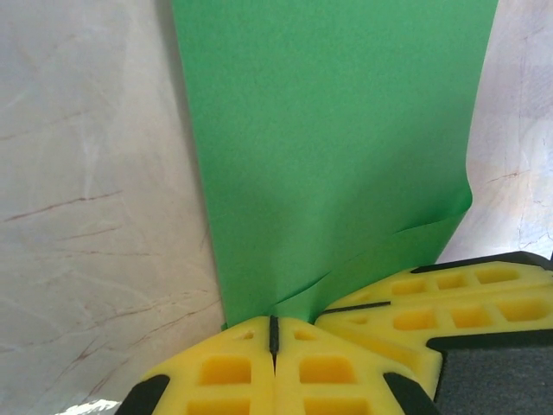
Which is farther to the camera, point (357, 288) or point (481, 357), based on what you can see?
point (357, 288)

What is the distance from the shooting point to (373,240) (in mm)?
106

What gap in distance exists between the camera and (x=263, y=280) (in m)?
0.086

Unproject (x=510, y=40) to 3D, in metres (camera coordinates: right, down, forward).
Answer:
(0.079, -0.056, 0.111)

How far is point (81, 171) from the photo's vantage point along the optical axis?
56mm

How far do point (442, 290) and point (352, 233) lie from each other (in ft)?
0.098

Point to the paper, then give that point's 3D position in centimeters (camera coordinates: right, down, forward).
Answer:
(337, 147), at (1.6, -1.5, 8.4)

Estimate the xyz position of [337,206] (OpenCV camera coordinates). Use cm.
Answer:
(1.8, -0.1, 9.1)

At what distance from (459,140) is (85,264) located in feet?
0.378

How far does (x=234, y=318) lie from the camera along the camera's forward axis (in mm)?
85

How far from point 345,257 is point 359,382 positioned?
4.4 cm

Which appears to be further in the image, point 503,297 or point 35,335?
point 503,297

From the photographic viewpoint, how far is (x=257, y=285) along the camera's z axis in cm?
8.5

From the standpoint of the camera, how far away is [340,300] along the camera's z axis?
0.345 feet

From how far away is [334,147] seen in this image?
0.275 feet

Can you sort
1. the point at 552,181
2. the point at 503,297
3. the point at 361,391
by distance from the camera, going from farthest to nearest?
the point at 552,181
the point at 503,297
the point at 361,391

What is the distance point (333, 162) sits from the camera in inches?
3.35

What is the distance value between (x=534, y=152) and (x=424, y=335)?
12.5 centimetres
